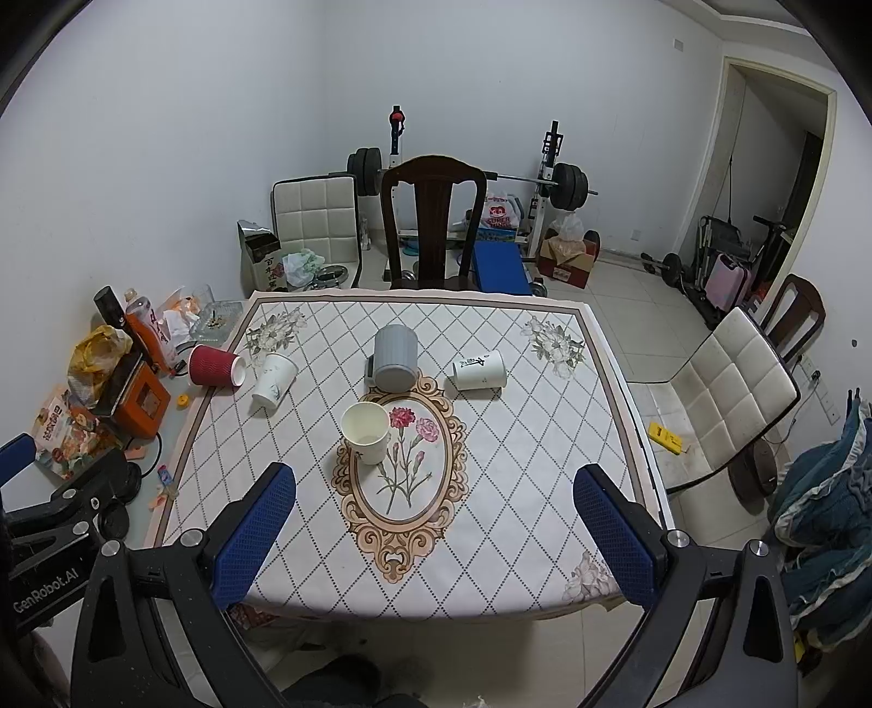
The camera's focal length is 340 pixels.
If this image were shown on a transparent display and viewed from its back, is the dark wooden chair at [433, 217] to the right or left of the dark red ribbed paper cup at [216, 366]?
left
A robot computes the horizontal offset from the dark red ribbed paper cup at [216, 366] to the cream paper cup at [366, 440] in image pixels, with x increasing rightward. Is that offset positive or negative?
positive
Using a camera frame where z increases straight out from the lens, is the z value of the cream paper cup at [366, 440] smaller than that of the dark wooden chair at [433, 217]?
yes
